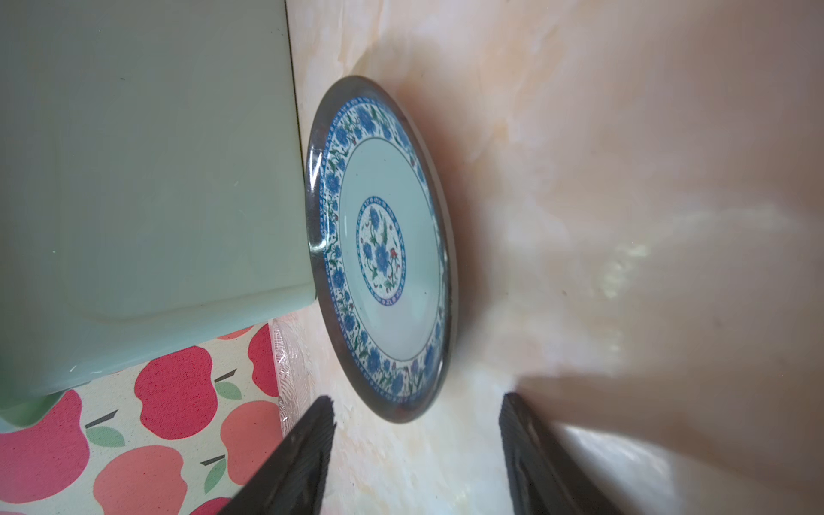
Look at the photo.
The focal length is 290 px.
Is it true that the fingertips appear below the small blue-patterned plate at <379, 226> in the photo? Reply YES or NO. YES.
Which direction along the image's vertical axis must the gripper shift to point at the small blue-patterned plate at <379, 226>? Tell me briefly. Up from the camera's view.
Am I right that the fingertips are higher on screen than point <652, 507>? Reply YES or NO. YES.
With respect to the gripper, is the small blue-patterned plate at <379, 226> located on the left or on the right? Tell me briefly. I'm going with left.
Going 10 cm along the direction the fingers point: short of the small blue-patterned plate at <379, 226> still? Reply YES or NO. NO
